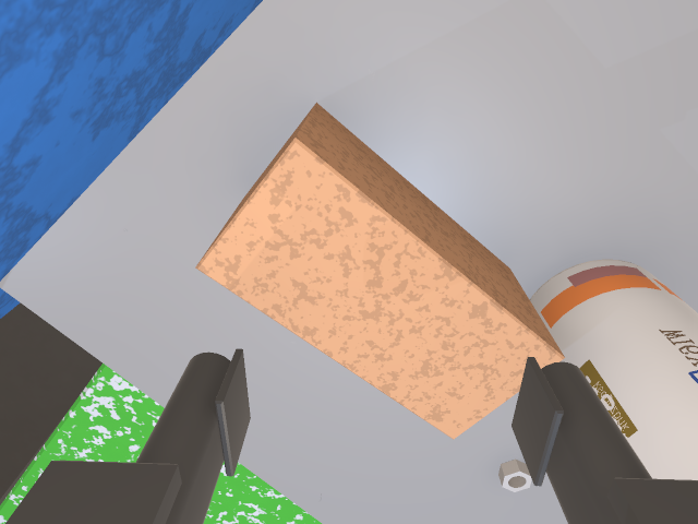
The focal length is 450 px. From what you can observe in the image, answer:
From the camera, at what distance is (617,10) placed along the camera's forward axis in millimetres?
159

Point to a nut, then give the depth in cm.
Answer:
(515, 476), 27.1 cm

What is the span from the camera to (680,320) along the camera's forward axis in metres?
0.158

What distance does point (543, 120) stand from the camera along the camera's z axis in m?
0.177

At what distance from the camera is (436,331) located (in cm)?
14.6

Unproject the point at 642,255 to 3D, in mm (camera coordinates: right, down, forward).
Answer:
(132, -3, 203)

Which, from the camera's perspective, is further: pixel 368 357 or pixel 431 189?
pixel 431 189

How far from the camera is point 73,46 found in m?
0.372

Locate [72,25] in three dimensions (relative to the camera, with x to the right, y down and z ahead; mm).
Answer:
(-215, -184, 351)

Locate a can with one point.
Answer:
[632, 356]

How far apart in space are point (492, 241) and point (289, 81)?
0.109 m

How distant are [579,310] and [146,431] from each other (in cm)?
24.0

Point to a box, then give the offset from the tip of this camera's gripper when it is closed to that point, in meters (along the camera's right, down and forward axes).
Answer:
[380,278], offset (0.001, -0.027, 0.023)

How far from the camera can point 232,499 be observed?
0.290 meters

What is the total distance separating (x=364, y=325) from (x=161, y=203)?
111 millimetres

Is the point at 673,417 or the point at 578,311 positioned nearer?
the point at 673,417

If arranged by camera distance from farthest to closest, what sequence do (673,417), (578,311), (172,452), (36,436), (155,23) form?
(36,436) > (155,23) > (578,311) > (673,417) > (172,452)

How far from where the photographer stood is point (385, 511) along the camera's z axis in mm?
291

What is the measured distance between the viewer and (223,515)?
0.298 meters

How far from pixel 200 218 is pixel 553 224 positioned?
0.155m
